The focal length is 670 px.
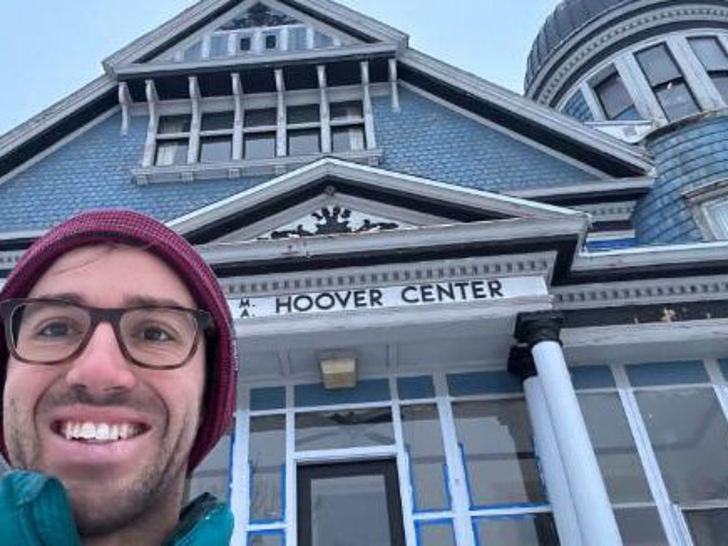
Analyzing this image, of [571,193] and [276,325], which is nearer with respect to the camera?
[276,325]

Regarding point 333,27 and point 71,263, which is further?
point 333,27

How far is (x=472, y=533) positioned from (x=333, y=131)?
7.31 metres

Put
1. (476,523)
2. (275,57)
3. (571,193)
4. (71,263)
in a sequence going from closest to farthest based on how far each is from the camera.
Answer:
(71,263) → (476,523) → (571,193) → (275,57)

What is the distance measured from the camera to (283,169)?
431 inches

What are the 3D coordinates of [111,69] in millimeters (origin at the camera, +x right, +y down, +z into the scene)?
(-4665, -3752, 12049)

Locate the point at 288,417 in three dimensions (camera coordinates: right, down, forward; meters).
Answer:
(-0.87, 1.66, 7.69)

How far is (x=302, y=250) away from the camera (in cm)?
728

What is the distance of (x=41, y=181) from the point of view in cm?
1114

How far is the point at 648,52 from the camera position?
46.8 ft

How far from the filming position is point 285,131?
11.7m

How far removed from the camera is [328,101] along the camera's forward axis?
12227mm

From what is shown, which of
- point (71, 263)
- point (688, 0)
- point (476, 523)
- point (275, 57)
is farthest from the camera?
point (688, 0)

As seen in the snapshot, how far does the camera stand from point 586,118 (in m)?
14.3

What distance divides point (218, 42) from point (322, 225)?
693cm

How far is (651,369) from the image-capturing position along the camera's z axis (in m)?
8.12

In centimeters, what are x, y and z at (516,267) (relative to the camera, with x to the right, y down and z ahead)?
(163, -7, 738)

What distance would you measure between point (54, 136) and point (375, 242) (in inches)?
301

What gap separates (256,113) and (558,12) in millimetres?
8613

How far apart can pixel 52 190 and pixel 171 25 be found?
14.2ft

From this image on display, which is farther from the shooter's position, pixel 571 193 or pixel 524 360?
pixel 571 193

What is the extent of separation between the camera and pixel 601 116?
14184 millimetres

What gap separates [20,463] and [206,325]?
59 centimetres
